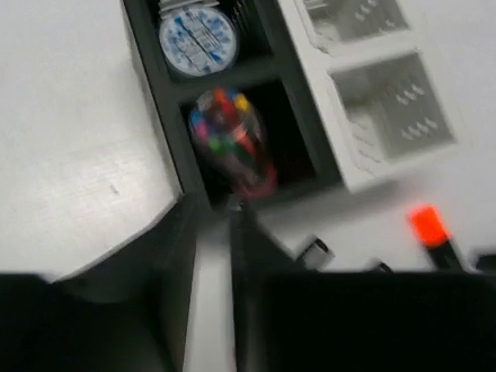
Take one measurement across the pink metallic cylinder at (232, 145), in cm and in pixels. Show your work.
Physical size ≈ 4.4 cm
Edge pixels: (206, 161), (262, 128)
Size in the image = √((262 - 206)² + (161 - 128)²) = 65 px
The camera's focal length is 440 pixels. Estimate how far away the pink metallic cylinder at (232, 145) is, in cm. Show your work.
Distance = focal length × physical size / size in the image = 440 × 4.4 / 65 = 29.8 cm
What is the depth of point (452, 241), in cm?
44.1
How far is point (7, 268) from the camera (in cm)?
38.4
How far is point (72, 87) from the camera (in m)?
0.426
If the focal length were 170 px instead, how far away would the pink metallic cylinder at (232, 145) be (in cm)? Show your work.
Distance = focal length × physical size / size in the image = 170 × 4.4 / 65 = 11.5 cm
